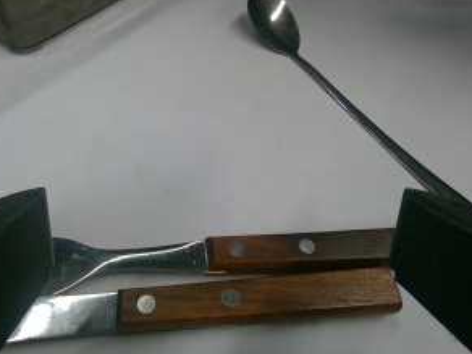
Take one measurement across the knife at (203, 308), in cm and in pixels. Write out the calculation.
Real size ≈ 1.4 cm
Opposite edges: (202, 284), (205, 327)
Size in pixels = √((205 − 202)² + (327 − 284)²) = 43 px
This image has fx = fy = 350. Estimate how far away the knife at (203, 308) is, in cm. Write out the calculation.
Depth = focal length × real size ÷ size in pixels = 350 × 1.4 ÷ 43 = 11.4 cm
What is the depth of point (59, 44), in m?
0.212
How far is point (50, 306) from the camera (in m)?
0.113
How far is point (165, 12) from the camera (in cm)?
24.7
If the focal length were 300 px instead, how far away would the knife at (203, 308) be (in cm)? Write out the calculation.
Depth = focal length × real size ÷ size in pixels = 300 × 1.4 ÷ 43 = 9.8 cm
